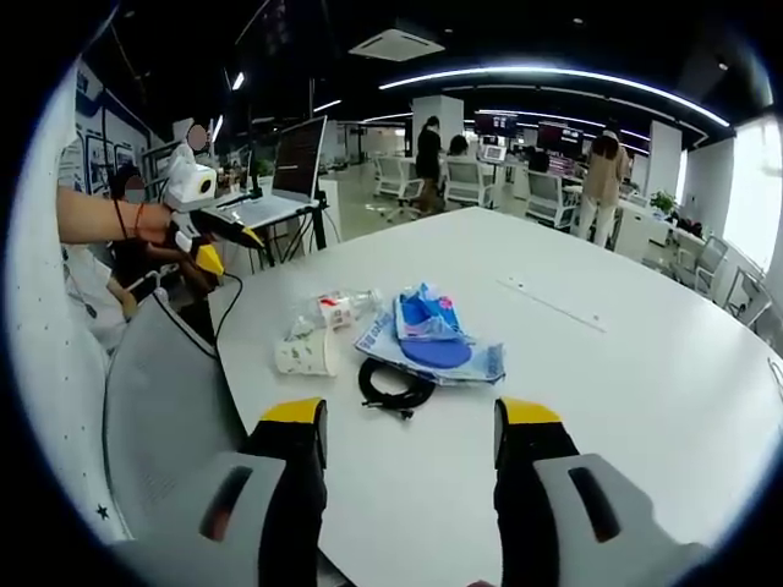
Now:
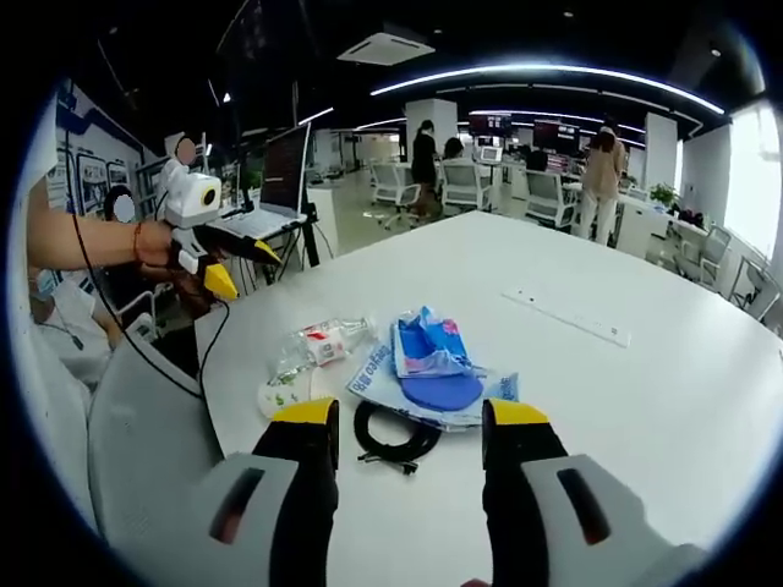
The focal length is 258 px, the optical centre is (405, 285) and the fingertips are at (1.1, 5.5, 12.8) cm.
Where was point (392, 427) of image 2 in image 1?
[392, 380]
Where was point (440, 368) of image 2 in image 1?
[435, 332]
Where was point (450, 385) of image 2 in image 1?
[444, 348]
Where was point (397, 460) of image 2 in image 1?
[395, 407]
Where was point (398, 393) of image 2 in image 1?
[398, 351]
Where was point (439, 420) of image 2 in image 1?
[433, 373]
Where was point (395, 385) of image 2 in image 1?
[396, 346]
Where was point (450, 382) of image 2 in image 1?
[444, 345]
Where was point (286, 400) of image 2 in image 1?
[301, 355]
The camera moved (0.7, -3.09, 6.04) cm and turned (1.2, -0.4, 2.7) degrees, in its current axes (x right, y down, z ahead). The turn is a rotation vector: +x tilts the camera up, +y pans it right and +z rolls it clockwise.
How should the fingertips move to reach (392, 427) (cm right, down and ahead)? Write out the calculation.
Match in image 1: (392, 380)
Lens distortion: too large to triangulate
Depth by eye ~ 28.0 cm
Right of the camera ~ -1.6 cm
Down from the camera ~ 17.3 cm
From the fingertips = (right, down, depth) - fingertips = (-1.6, 17.3, 28.0) - (1.1, 5.5, 12.8) = (-2.7, 11.8, 15.2) cm
If I closed now, would that point be between the fingertips? no
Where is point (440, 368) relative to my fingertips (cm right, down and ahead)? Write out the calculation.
Match in image 1: (435, 332)
Lens distortion: too large to triangulate
Depth by eye ~ 31.8 cm
Right of the camera ~ 4.5 cm
Down from the camera ~ 10.6 cm
From the fingertips = (right, down, depth) - fingertips = (4.5, 10.6, 31.8) - (1.1, 5.5, 12.8) = (3.4, 5.1, 19.0) cm
If I closed now, would that point be between the fingertips? no
